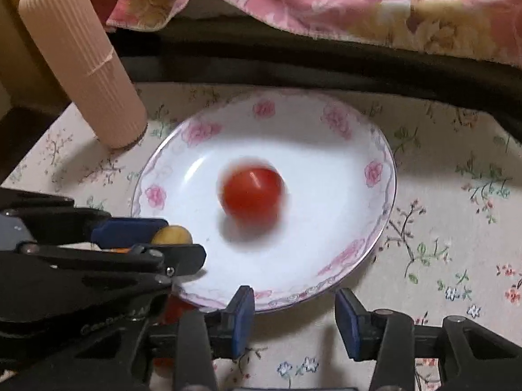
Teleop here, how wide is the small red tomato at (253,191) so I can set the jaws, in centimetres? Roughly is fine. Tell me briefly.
About 4 centimetres, judging by the image.
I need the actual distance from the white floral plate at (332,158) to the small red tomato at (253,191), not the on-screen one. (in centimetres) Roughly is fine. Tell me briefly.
The distance is about 7 centimetres.
